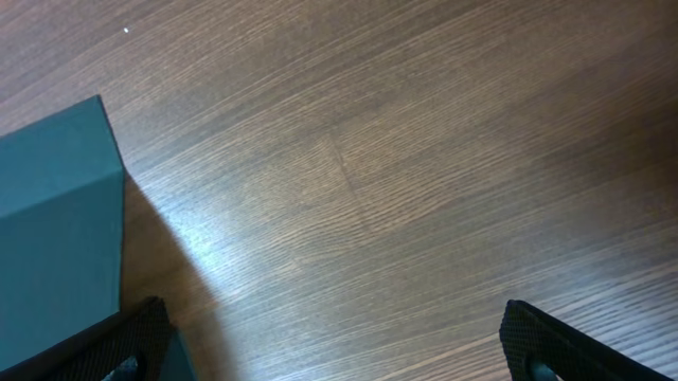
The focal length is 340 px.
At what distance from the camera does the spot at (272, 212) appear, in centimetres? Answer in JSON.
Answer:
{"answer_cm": 31.8}
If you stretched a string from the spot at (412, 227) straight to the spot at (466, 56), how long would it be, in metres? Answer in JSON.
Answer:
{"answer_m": 0.151}
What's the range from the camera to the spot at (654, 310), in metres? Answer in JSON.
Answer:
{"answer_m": 0.279}
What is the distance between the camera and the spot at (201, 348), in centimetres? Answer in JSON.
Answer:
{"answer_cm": 33.7}
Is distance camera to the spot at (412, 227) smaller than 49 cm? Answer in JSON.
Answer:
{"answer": true}
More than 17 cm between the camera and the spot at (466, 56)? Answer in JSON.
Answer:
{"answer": true}
